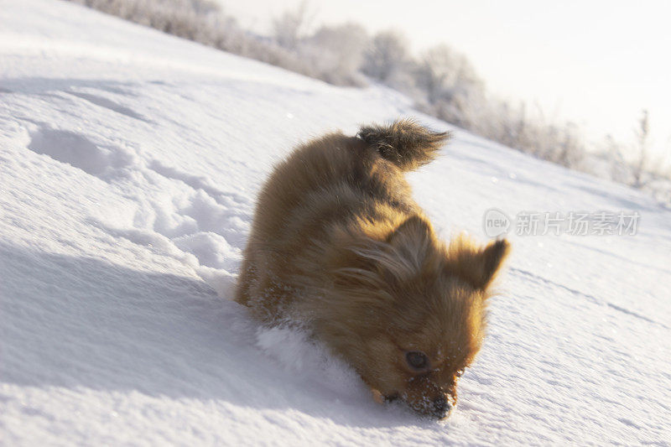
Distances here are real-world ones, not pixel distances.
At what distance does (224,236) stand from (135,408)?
67.9 inches

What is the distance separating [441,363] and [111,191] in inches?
67.5

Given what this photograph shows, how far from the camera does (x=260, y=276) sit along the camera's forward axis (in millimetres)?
2037

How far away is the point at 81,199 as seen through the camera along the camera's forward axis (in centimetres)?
224

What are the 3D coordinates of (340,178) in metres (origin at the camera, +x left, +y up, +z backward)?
(-0.02, 0.19, -2.16)

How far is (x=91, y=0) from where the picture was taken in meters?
13.3

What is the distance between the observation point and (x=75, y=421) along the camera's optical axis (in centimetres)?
99

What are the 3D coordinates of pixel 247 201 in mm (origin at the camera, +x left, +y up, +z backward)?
(533, 133, -3184)

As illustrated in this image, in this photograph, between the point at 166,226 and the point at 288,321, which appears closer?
the point at 288,321

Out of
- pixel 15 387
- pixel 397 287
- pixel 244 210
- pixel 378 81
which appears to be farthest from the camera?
pixel 378 81

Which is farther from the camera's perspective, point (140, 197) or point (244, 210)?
point (244, 210)

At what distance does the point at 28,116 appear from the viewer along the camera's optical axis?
2.76m

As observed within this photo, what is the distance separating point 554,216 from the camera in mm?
6066

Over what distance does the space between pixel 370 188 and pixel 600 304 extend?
7.32 ft

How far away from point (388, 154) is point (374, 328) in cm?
114

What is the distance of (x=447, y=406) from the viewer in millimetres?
1659

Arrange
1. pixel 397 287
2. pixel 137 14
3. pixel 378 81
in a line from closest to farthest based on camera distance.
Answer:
pixel 397 287 < pixel 137 14 < pixel 378 81

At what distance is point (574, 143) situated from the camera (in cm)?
1305

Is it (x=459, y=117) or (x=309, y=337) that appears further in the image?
(x=459, y=117)

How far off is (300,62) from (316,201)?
20.9 metres

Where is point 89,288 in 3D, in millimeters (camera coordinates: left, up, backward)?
(755, -198, -1606)

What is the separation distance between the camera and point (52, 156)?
105 inches

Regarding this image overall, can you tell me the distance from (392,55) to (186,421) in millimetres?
42684
